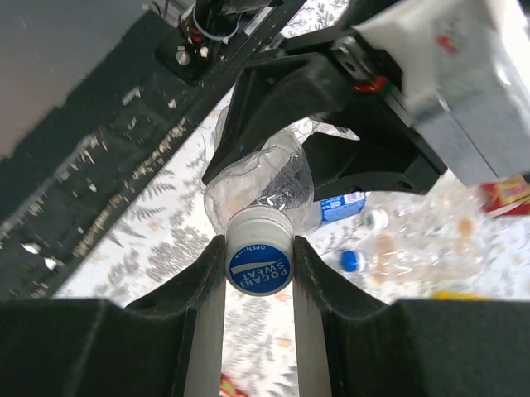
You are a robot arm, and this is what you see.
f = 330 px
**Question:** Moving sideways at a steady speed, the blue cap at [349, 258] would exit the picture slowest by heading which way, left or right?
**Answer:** Left

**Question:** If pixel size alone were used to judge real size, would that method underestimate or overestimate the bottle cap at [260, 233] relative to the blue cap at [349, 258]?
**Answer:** Overestimate

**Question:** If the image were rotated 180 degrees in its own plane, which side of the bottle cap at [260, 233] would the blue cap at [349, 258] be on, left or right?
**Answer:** Left

